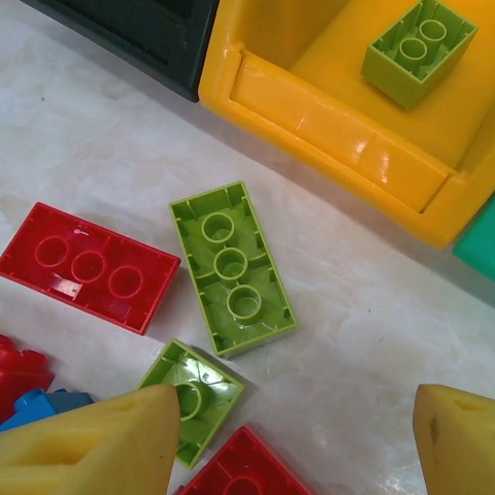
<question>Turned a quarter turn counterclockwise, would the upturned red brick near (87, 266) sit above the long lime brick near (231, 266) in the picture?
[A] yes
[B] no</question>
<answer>[B] no</answer>
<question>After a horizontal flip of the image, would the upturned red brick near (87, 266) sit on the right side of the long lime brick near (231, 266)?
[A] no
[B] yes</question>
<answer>[B] yes</answer>
